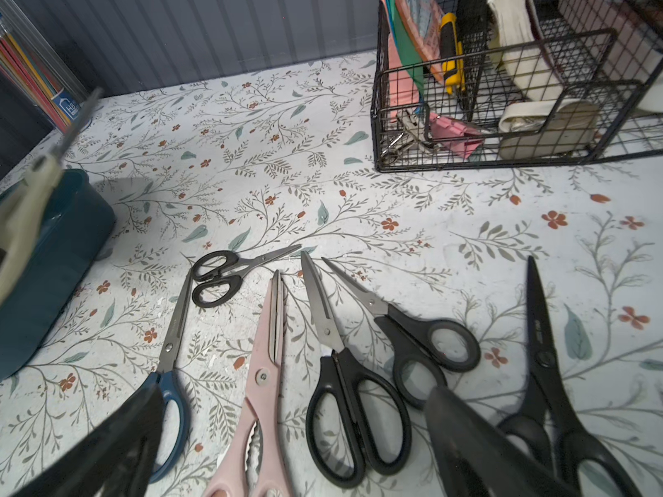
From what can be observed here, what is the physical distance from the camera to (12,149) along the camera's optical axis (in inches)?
21.21

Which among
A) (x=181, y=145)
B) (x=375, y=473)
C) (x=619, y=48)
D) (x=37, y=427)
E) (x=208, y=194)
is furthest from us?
(x=181, y=145)

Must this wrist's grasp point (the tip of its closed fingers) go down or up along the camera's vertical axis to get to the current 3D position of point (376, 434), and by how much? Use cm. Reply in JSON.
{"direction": "down", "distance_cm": 6.8}

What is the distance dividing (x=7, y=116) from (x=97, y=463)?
0.87 meters

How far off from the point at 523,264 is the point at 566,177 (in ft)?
0.33

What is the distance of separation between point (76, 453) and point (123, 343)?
25.5 cm

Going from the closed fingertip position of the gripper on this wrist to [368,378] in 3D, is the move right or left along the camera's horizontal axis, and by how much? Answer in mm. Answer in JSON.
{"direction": "right", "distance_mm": 37}

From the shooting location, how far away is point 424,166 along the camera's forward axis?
0.31m

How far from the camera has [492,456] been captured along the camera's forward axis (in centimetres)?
7.1

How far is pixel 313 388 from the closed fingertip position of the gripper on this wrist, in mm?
131

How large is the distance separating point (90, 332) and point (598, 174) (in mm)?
512

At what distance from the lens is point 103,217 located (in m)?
0.33

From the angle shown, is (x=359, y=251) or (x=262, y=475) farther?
(x=359, y=251)

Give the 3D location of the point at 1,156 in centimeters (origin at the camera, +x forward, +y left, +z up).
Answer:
(52.0, 72.4, 18.9)

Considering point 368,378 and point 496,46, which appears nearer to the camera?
point 368,378

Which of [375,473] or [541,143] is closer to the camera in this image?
[375,473]

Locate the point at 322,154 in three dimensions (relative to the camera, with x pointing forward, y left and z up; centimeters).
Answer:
(35.9, 1.4, 11.4)

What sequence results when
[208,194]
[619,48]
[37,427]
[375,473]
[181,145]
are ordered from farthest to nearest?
[181,145] → [208,194] → [619,48] → [37,427] → [375,473]

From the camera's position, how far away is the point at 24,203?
6.87 inches

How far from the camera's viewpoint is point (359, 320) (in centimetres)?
23.8

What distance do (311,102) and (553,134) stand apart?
0.30m

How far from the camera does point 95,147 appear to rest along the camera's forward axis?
0.49 metres

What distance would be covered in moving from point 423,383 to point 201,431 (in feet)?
0.56

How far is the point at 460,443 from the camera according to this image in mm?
84

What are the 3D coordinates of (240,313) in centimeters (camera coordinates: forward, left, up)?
(25.8, 8.7, -5.8)

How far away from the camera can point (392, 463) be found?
180mm

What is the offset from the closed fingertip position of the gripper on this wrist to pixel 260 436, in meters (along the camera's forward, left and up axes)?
(0.104, 0.041, -0.078)
